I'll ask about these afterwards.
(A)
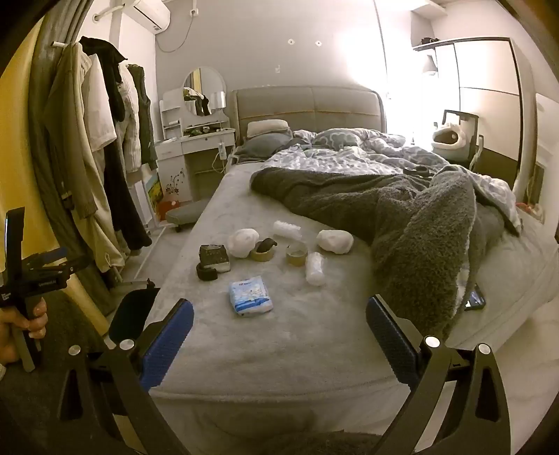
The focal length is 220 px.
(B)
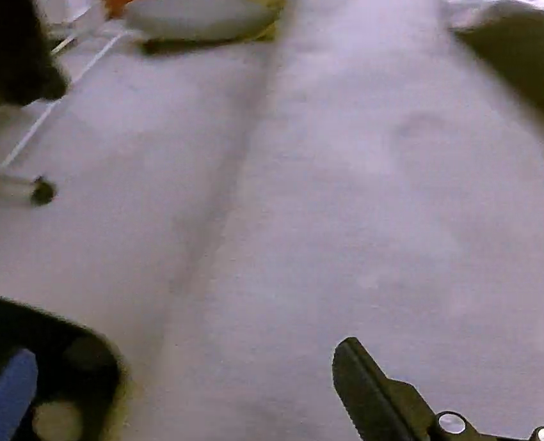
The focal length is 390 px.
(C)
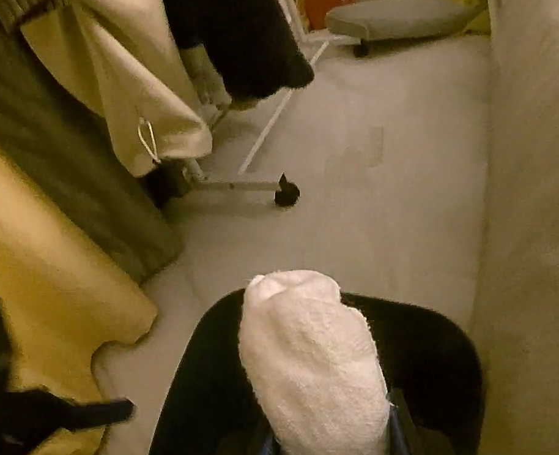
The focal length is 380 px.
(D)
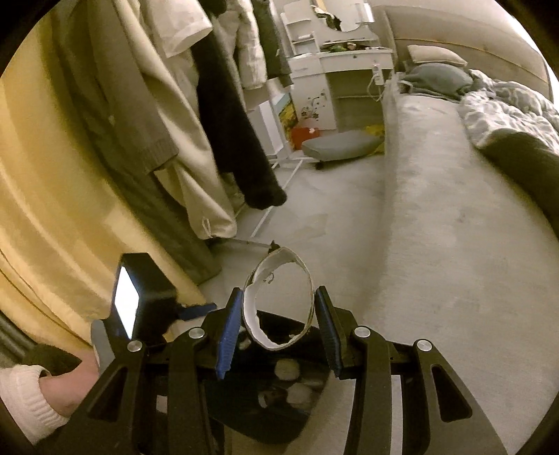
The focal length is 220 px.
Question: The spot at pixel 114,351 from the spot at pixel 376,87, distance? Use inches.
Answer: about 64.2 in

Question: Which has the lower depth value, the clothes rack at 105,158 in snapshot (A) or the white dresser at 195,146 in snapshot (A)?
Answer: the clothes rack

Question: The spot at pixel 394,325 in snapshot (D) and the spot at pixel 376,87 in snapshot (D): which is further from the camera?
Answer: the spot at pixel 376,87 in snapshot (D)

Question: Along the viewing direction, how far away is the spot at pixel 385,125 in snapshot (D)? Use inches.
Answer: about 34.0 in

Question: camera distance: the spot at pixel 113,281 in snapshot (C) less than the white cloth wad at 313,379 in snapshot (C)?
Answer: no

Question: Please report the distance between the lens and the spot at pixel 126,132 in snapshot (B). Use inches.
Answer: about 33.1 in

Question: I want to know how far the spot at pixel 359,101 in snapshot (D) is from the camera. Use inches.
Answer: about 50.1 in

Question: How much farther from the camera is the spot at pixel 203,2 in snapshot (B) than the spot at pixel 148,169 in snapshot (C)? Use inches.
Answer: 26.8 in

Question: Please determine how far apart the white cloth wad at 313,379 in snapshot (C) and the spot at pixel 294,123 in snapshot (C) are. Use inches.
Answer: about 34.7 in

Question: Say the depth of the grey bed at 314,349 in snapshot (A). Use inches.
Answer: about 9.6 in

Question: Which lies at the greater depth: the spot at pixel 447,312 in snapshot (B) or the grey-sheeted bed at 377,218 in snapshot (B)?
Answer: the grey-sheeted bed at 377,218 in snapshot (B)

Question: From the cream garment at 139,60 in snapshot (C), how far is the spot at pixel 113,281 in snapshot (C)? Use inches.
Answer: about 13.7 in

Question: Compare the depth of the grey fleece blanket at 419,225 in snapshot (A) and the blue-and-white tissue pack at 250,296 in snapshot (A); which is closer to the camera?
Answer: the grey fleece blanket

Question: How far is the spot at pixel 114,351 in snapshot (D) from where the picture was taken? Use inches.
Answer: about 4.5 in

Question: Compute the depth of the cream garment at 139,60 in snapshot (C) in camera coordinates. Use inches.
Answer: about 15.2 in

